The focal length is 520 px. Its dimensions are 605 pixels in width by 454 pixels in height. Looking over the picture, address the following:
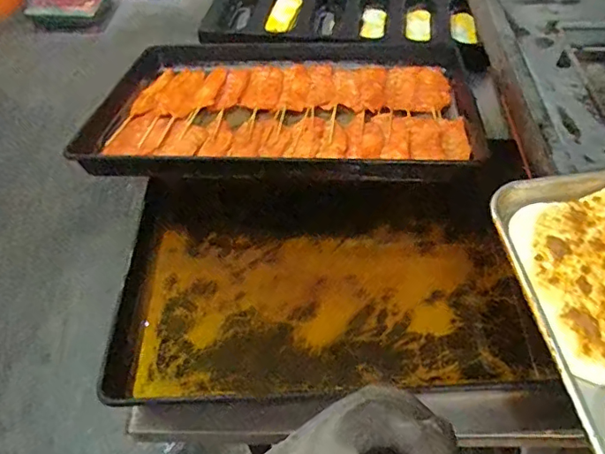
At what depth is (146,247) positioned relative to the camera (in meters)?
0.755

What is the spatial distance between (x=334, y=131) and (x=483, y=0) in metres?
0.317

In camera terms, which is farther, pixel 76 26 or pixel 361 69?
pixel 76 26

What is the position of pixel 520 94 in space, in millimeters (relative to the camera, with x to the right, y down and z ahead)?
(274, -167, 642)

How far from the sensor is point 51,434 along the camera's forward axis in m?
1.328

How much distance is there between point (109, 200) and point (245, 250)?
4.214 ft

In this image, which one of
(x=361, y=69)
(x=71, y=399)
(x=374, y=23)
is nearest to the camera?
(x=361, y=69)

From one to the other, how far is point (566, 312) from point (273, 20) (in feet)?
2.948

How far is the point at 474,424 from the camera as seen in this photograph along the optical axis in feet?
1.932

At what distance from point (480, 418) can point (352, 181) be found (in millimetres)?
347

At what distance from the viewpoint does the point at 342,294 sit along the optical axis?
2.284 feet

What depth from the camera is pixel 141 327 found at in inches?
26.54

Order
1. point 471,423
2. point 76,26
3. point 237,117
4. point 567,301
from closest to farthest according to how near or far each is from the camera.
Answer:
point 567,301 < point 471,423 < point 237,117 < point 76,26

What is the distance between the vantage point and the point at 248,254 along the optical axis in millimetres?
753

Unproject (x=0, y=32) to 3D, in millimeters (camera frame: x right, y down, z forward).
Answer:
(-1371, -885, 2431)

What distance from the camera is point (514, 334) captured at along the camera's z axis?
63.6 centimetres

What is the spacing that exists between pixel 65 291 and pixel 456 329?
163.9cm

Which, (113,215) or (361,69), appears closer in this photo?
(361,69)

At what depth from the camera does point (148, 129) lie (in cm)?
89.6

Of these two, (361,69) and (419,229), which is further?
(361,69)

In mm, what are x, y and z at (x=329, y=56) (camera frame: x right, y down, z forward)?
(56, -346, 1057)

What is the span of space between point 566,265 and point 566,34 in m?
0.429

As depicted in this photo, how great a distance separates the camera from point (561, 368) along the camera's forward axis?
1.246ft
